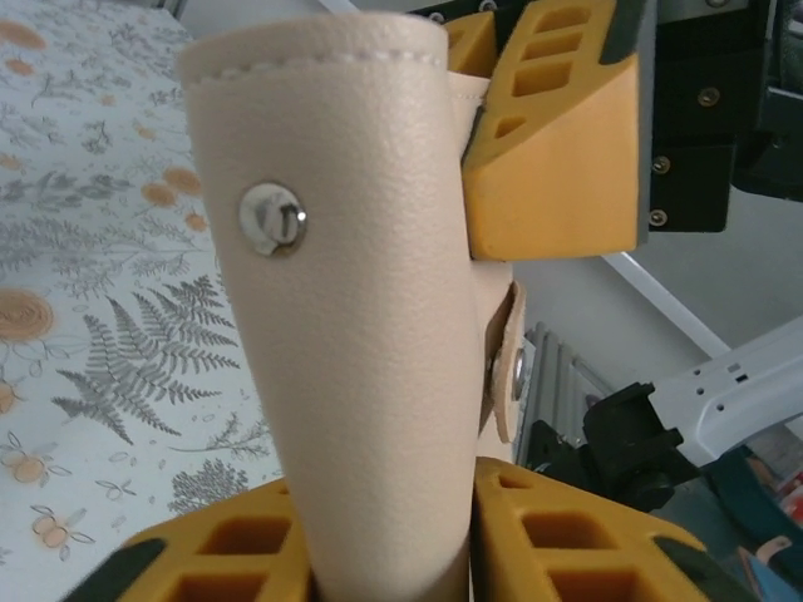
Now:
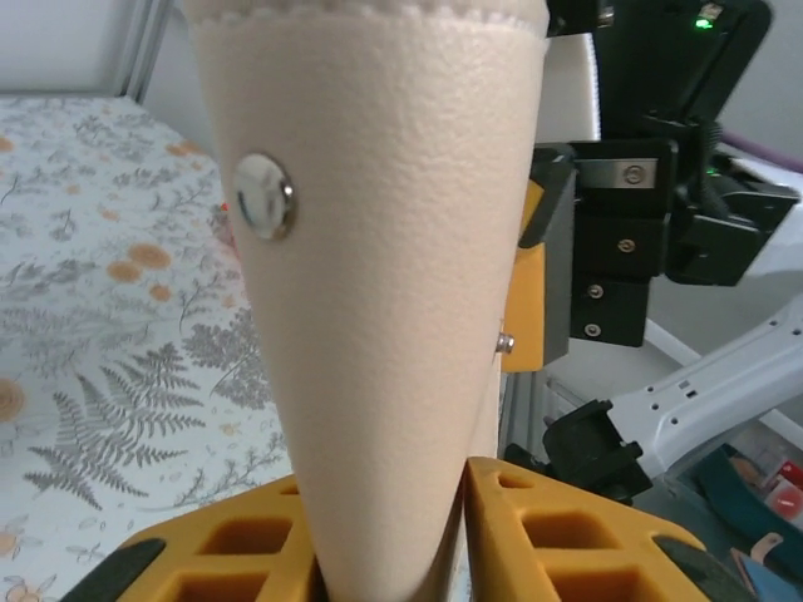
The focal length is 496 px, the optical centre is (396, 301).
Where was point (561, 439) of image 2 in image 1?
[600, 421]
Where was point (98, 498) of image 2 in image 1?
[129, 432]
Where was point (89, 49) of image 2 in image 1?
out of view
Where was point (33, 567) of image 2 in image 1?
[61, 498]
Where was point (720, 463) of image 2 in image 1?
[736, 462]
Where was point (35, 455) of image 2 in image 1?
[65, 379]
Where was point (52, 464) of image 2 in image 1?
[82, 391]
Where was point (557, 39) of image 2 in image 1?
out of view
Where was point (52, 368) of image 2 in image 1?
[83, 288]
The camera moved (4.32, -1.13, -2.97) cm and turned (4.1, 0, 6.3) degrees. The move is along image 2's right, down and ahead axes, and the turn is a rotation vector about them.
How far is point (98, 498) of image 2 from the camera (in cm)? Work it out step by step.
Match in image 1: (129, 432)
Lens distortion: small
With the camera's turn undone = (129, 432) rotated by (-4.1, 0, -6.3) degrees = (141, 500)
Parallax in x = 141 - 98 = 43 px
Pixels from centre = 141 - 396 = -255 px
Depth = (focal length · move right - pixels from centre · move ahead) / parallax = (496 · 4.32 - (-255) · (-2.97)) / 43 = (2142.72 - 757.35) / 43 = 1385.37 / 43 = 32.2 cm
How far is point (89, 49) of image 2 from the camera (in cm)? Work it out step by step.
Match in image 1: out of view, so can't triangulate
Depth by eye ≈ 71.1 cm
